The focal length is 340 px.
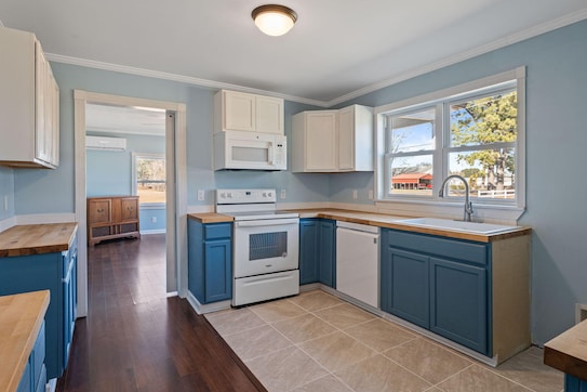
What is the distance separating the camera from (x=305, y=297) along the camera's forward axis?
3.57 metres

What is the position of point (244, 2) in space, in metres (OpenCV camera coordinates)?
(-0.31, -1.22, 2.12)

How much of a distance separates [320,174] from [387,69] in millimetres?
1655

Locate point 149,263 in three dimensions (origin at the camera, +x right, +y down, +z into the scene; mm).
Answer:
(-2139, 1004, 5142)

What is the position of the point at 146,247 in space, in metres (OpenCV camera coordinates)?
(-2.71, 0.94, 6.36)

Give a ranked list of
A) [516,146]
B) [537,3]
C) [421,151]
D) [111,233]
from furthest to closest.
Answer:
[111,233] → [421,151] → [516,146] → [537,3]

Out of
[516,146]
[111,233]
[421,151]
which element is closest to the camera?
[516,146]

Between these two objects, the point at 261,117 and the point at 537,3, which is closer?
the point at 537,3

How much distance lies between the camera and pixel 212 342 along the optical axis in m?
2.64

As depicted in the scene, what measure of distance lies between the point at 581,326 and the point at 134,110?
5.82m

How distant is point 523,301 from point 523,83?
1597 millimetres

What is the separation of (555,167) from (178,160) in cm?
328

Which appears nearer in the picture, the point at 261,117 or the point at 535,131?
the point at 535,131

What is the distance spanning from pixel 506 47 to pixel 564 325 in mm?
2076

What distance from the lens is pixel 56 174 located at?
3.06 metres

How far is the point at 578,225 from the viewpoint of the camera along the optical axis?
2210 mm

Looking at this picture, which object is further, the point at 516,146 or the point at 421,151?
the point at 421,151

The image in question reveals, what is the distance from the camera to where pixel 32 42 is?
2008 millimetres

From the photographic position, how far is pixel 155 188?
8091 mm

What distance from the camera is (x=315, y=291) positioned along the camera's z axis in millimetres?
3748

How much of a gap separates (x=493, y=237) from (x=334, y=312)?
5.17 feet

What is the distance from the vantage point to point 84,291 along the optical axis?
313 cm

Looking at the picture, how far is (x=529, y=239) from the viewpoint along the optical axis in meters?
2.44
